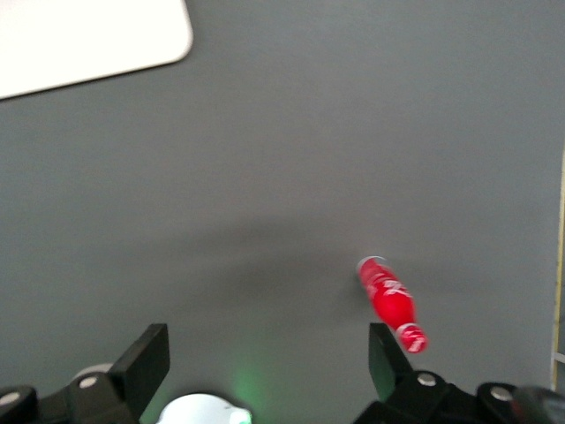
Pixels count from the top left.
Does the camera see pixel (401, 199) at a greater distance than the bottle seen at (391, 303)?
yep
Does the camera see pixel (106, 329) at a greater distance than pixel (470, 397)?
yep
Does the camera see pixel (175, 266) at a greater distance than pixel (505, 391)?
yep
